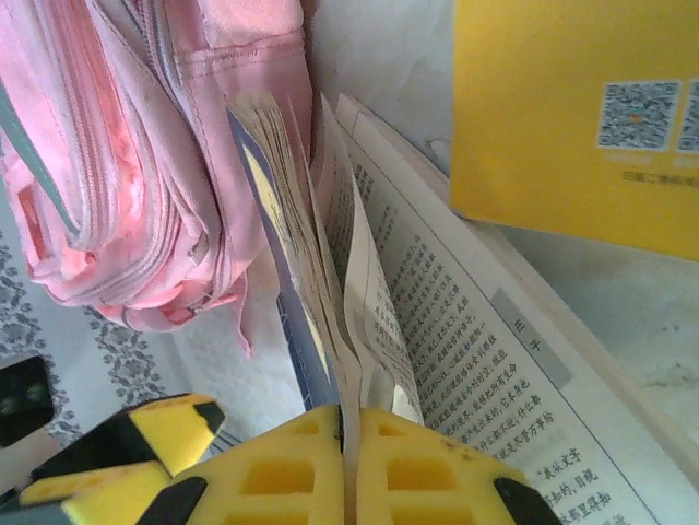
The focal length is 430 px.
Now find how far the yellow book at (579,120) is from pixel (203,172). 0.152 metres
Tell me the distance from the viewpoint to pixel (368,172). 0.172 metres
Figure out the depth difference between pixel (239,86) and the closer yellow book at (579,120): 0.077 metres
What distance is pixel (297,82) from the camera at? 0.187 metres
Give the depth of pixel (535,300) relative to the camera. 0.112 metres
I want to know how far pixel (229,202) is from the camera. 0.200 metres
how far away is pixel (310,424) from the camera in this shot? 0.081 metres
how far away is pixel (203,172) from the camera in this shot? 0.192 metres
